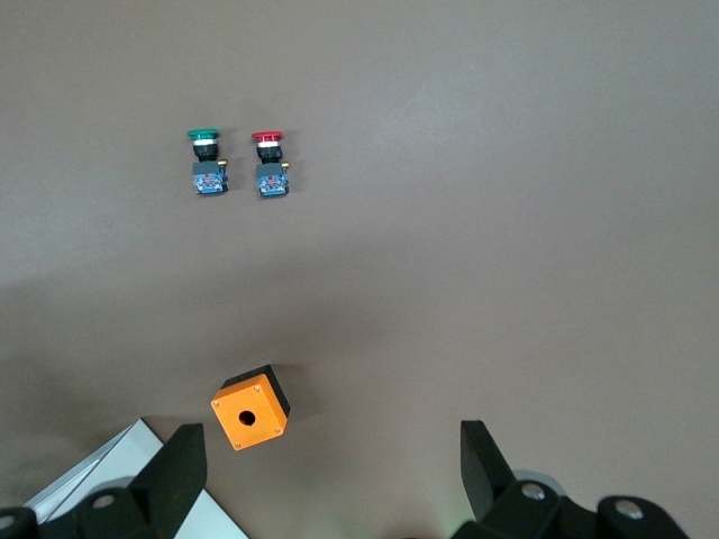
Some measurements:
gripper aperture needed for the orange box at <251, 407> (inches)? Reply in plain English.
Around 3.6 in across.

